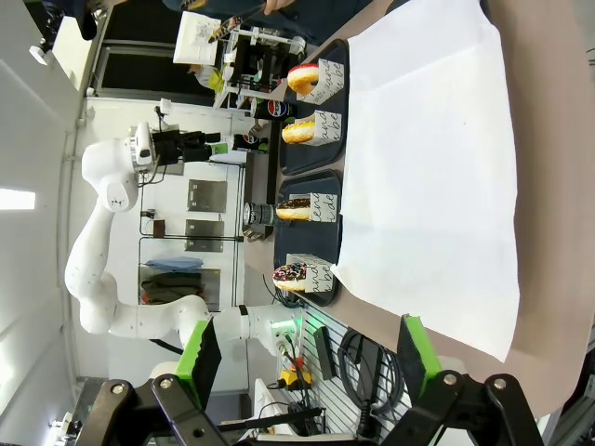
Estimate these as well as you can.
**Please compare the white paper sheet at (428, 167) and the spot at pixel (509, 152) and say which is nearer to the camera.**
The nearer one is the spot at pixel (509, 152).

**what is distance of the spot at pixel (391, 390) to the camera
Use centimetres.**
I'd estimate 63.9 centimeters.

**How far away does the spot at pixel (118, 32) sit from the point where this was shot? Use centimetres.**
296.4 centimeters, roughly.

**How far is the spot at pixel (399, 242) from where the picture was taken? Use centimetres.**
It's roughly 42.0 centimeters from the lens.

